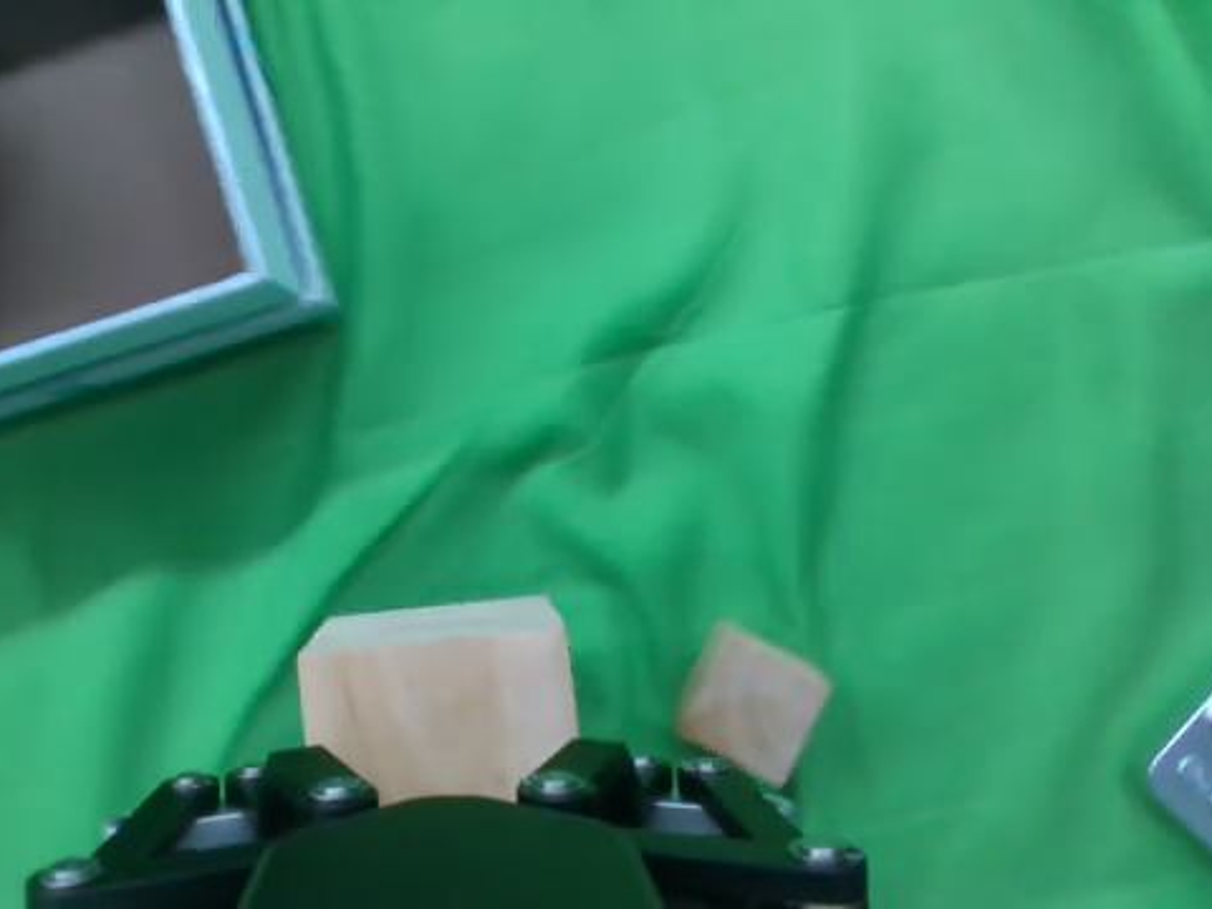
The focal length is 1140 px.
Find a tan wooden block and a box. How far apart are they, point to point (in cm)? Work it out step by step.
Tan wooden block: pixel (753, 693), depth ≈ 30.9 cm
Box: pixel (109, 253), depth ≈ 33.6 cm
Gap across the image ≈ 22.0 cm
Depth gap = 33.6 - 30.9 = 2.7 cm
Straight-line distance = √(gap across the image² + depth gap²) = √(22.0² + 2.7²) = 22.2 cm
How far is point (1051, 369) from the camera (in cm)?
33.3
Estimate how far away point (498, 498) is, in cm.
33.6
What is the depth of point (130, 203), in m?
0.336
